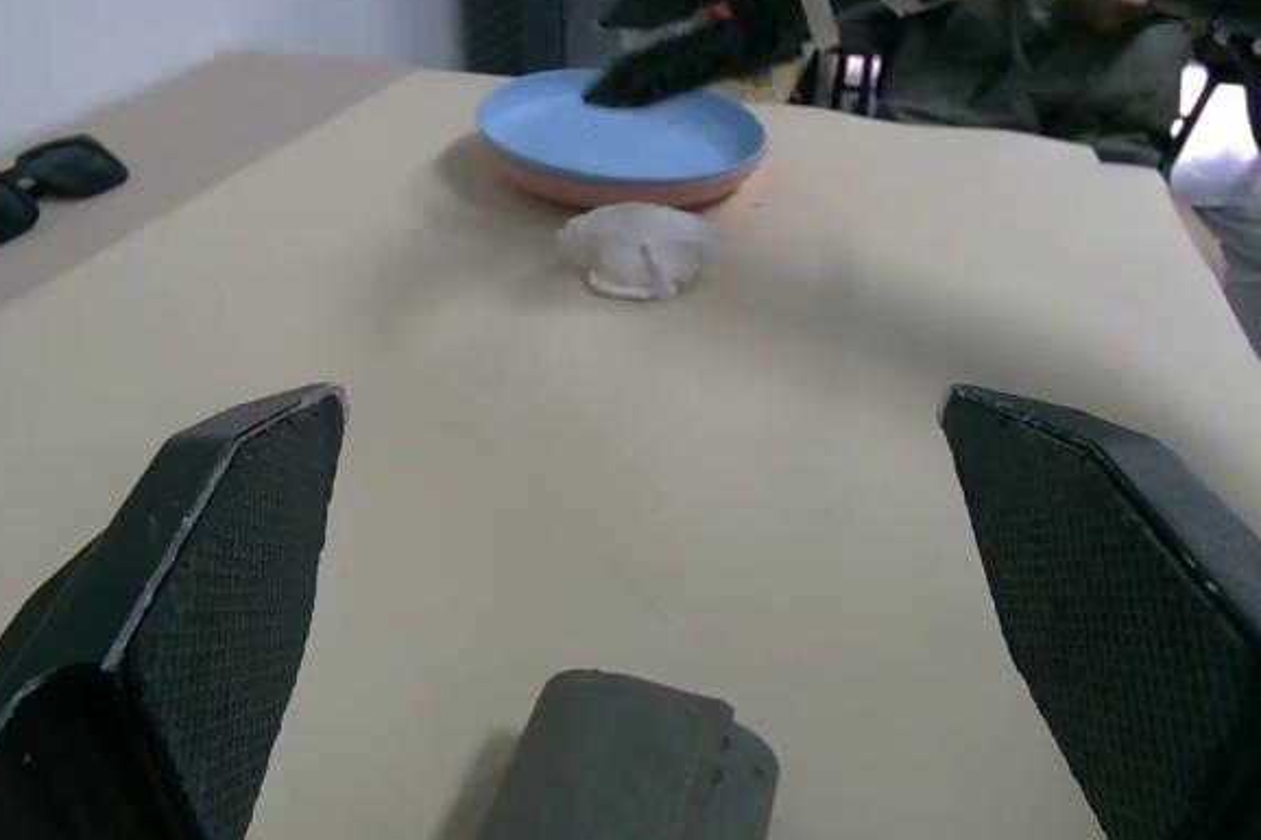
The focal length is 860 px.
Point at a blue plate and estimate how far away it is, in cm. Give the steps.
Location: (701, 136)
Opposite edges: (478, 112), (764, 148)
Apparent size = sqrt((764 - 478)**2 + (148 - 112)**2) = 288 px
Physical size ~ 19.0 cm
Distance = focal length * physical size / apparent size = 860 * 19.0 / 288 = 56.7 cm
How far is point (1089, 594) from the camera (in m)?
0.074
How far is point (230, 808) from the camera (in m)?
0.068
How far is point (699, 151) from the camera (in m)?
0.587
